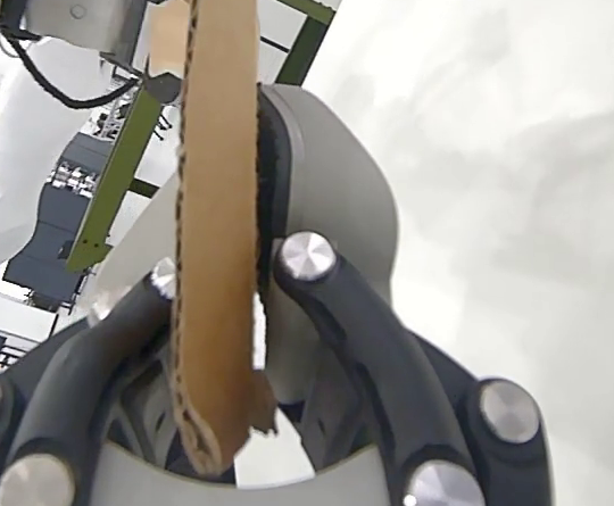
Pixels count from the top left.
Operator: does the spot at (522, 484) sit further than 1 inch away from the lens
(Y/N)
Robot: Y
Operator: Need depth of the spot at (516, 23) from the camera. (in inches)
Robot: around 12.6 inches
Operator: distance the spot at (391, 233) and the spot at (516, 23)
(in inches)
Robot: around 11.1 inches
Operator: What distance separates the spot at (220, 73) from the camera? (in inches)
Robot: around 3.3 inches
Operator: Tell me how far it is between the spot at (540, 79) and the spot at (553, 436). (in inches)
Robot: around 7.1 inches
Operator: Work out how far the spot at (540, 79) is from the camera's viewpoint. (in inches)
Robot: around 11.6 inches
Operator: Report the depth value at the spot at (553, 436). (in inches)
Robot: around 10.0 inches
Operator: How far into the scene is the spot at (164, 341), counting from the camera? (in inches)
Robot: around 3.3 inches
